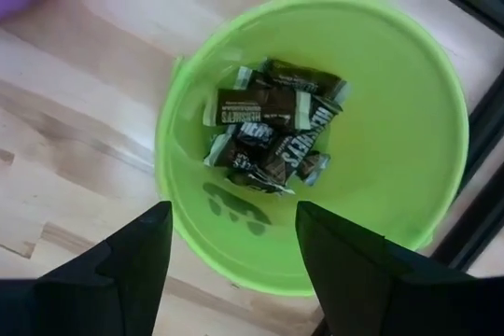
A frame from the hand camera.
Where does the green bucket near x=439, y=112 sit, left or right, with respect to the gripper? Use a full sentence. From the hand's current position, the green bucket near x=439, y=112 is to the right.
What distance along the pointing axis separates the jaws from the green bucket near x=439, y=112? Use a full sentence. To be level with the green bucket near x=439, y=112, the gripper must still advance 5.2 cm.
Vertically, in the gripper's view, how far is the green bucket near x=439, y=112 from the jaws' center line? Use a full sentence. In the gripper's frame, the green bucket near x=439, y=112 sits relative to its pointing line, up or down, at 2.9 cm up.
